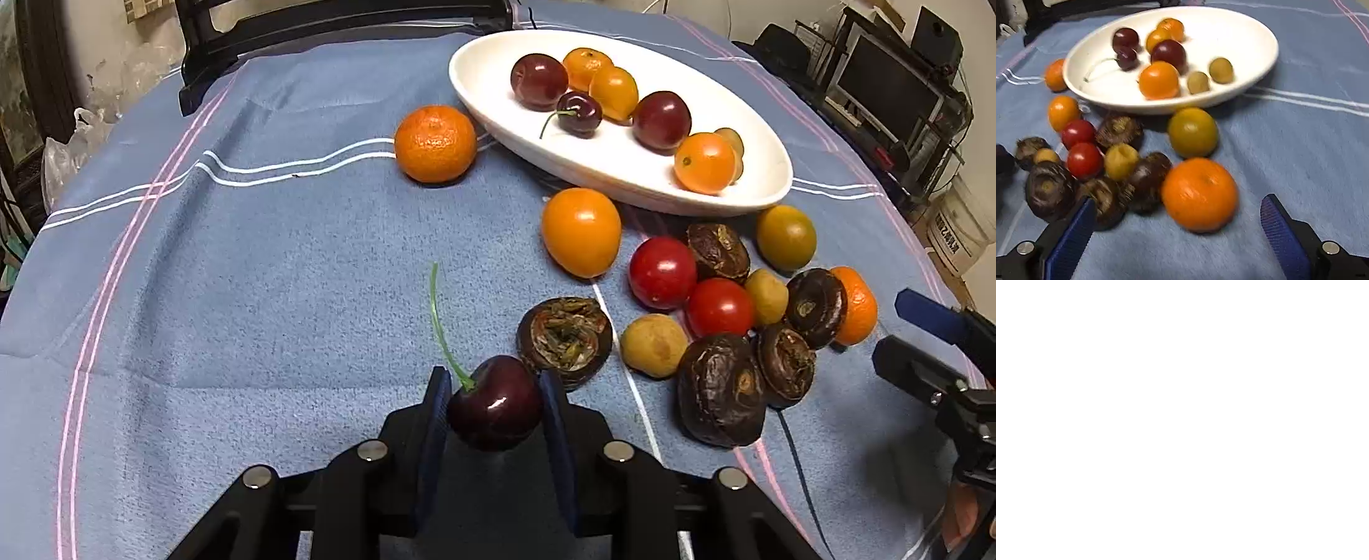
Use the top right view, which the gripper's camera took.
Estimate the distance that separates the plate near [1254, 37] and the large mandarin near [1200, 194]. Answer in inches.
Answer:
The distance is about 9.4 in.
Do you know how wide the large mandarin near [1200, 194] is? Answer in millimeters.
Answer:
My estimate is 43 mm.
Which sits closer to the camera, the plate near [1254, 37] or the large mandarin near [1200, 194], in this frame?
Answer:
The large mandarin is closest.
